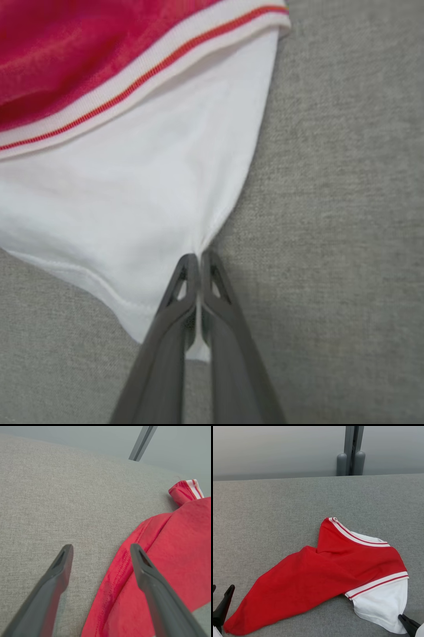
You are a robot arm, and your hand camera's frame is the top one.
deeper of the surface at column 402, row 217 and the surface at column 50, row 70: The surface at column 50, row 70
deeper of the surface at column 297, row 312 and the surface at column 65, row 130: The surface at column 65, row 130
range the surface at column 402, row 217 to the sleeve seen at column 124, row 218: 8.6 cm
